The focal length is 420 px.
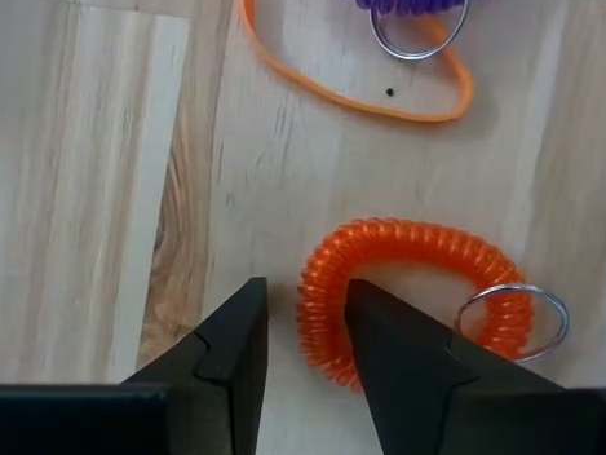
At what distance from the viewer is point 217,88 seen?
8.9cm

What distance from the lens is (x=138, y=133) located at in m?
0.090

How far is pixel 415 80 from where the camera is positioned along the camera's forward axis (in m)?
0.089

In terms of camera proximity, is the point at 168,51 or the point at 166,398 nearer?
the point at 166,398

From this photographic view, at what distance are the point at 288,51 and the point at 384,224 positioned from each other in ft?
0.138

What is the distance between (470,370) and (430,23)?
6.8 centimetres

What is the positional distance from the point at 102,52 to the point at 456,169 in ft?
0.266

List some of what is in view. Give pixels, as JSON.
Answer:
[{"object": "thin orange band", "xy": [370, 89]}]

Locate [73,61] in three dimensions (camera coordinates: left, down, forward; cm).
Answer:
(5.1, -3.7, 8.9)

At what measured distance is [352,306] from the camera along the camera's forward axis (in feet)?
0.306

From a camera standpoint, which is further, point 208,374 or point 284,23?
point 284,23

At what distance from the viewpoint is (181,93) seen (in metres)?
0.089

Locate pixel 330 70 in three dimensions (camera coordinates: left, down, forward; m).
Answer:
(-0.006, -0.033, 0.089)

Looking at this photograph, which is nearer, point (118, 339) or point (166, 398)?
point (166, 398)

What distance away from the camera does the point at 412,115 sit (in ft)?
0.292

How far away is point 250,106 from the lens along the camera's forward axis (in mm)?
90

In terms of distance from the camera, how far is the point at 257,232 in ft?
0.301
